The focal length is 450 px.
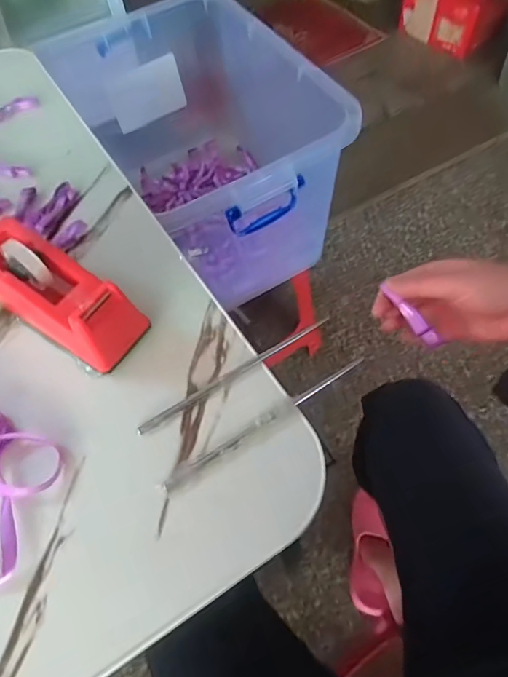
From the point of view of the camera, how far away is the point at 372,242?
130.4 cm

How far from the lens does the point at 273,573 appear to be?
0.903m

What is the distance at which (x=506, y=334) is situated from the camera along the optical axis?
34.9cm

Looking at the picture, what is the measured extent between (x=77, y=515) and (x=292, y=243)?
56.6 cm

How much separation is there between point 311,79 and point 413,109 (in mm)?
1116

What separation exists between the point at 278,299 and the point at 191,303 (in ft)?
2.698

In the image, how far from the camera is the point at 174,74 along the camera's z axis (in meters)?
0.820

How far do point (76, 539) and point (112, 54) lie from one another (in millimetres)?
776

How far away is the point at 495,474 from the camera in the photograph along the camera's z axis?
1.718ft

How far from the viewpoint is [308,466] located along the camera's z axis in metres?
0.333

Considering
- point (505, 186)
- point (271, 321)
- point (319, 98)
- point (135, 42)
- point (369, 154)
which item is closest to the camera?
point (319, 98)

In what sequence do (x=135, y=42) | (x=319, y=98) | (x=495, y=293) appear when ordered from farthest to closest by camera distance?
(x=135, y=42), (x=319, y=98), (x=495, y=293)

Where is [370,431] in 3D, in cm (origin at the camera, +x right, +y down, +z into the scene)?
(15.7, 12.6, 60.8)

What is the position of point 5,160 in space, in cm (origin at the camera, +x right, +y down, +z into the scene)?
(-29.6, -21.2, 53.5)

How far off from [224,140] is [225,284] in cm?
34.7

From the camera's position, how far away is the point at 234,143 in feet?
2.954

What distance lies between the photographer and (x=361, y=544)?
86.7 cm

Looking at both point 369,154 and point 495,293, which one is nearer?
point 495,293

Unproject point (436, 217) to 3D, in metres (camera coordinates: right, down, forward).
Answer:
(0.539, -0.358, 1.328)

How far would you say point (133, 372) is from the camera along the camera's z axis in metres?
0.383

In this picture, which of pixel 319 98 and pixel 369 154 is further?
pixel 369 154

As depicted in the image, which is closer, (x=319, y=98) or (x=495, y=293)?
(x=495, y=293)

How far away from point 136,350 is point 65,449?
9.9 centimetres
